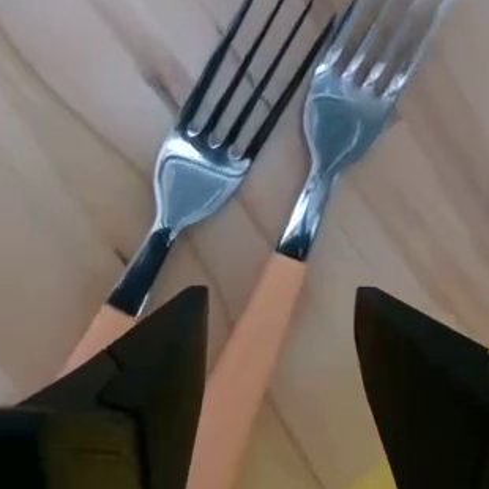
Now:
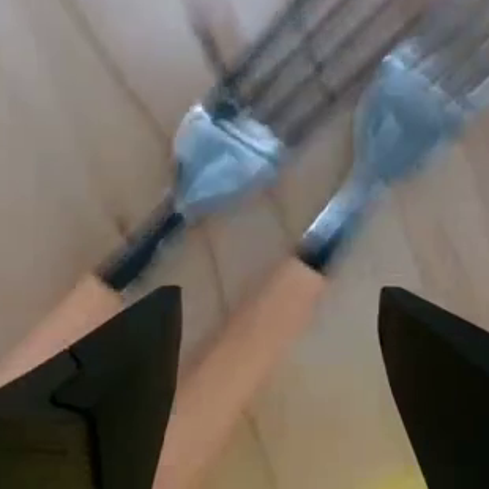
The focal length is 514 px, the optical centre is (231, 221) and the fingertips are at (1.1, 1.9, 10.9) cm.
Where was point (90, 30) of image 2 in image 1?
[64, 100]
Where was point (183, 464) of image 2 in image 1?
[210, 466]
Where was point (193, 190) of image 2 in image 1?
[176, 213]
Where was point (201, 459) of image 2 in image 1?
[224, 461]
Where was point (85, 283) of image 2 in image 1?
[103, 312]
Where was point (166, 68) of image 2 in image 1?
[130, 116]
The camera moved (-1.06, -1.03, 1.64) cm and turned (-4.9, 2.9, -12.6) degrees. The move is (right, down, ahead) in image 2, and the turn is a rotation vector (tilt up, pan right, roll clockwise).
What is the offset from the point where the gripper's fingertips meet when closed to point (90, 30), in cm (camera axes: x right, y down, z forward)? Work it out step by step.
Same point in image 1: (64, 100)
Lens distortion: small
Corrected for the turn = (64, 100) rotated by (4.9, -2.9, 12.6) degrees = (67, 12)
Parallax in x = 67 - 90 = -23 px
Pixels from centre = 67 - 231 = -164 px
Depth = (focal length * move right - pixels from centre * move ahead) / parallax = (514 * (-1.06) - (-164) * 1.64) / (-23) = (-544.84 - (-268.96)) / (-23) = -275.88 / (-23) = 12.0 cm
Right of the camera = (x - centre x) * depth / focal length = (90 - 231) * 12.0 / 514 = -3.3 cm
Down from the camera = (y - centre y) * depth / focal length = (30 - 221) * 12.0 / 514 = -4.5 cm
From the fingertips = (right, down, depth) - fingertips = (-3.3, -4.5, 12.0) - (1.1, 1.9, 10.9) = (-4.4, -6.4, 1.1) cm
If I closed now, would that point be between the fingertips? no
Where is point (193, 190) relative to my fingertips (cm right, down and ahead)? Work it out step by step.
Same point in image 1: (176, 213)
Lens distortion: small
Corrected for the turn = (176, 213) rotated by (4.9, -2.9, 12.6) degrees = (157, 154)
Parallax in x = 157 - 193 = -36 px
Pixels from centre = 157 - 231 = -74 px
Depth = (focal length * move right - pixels from centre * move ahead) / parallax = (514 * (-1.06) - (-74) * 1.64) / (-36) = (-544.84 - (-121.36)) / (-36) = -423.48 / (-36) = 11.8 cm
Right of the camera = (x - centre x) * depth / focal length = (193 - 231) * 11.8 / 514 = -0.9 cm
Down from the camera = (y - centre y) * depth / focal length = (190 - 221) * 11.8 / 514 = -0.7 cm
From the fingertips = (right, down, depth) - fingertips = (-0.9, -0.7, 11.8) - (1.1, 1.9, 10.9) = (-2.0, -2.6, 0.9) cm
If I closed now, would that point be between the fingertips? no
